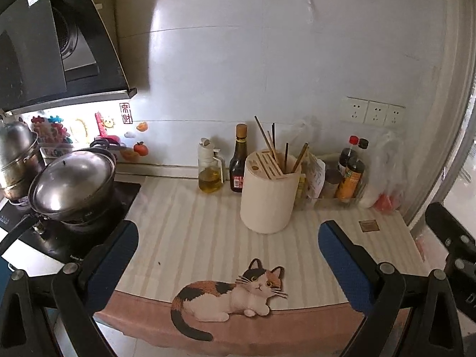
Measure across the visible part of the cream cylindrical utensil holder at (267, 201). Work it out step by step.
Physical size ~ 14.0 cm
Edge pixels: (242, 189), (294, 201)
Size in the image = sqrt((294 - 242)**2 + (201 - 189)**2) = 53 px
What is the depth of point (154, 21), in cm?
51.5
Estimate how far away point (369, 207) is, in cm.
65.1
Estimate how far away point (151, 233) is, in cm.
59.5
